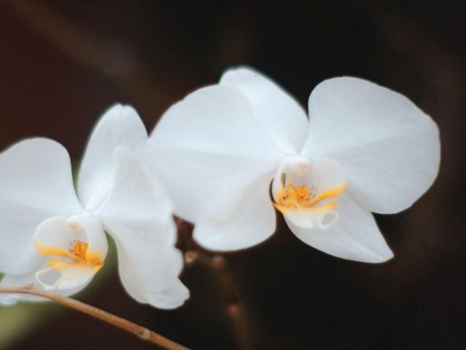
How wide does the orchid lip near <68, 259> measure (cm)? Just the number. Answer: 2.1
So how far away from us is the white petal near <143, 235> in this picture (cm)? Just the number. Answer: 29.8
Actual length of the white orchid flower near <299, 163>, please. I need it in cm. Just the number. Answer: 9.5
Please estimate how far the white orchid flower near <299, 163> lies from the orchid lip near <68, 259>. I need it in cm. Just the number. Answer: 8.5
